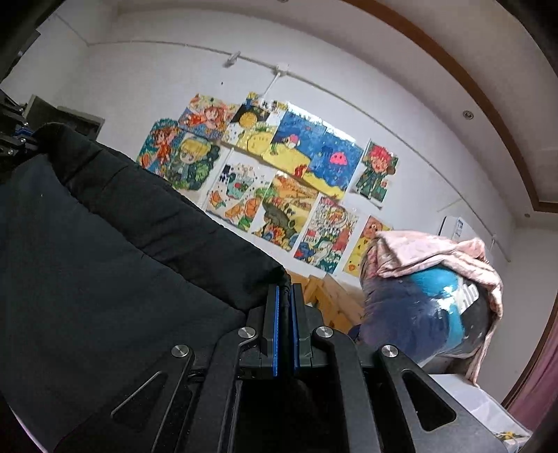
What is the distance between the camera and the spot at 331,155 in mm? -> Around 1124 millimetres.
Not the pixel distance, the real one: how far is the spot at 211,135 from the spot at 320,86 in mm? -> Around 707 millimetres.
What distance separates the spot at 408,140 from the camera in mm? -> Around 1154 millimetres.
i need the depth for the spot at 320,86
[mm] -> Around 1059 millimetres.
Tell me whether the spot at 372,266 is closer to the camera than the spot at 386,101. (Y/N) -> Y.
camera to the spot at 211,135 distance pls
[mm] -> Around 1049 millimetres.
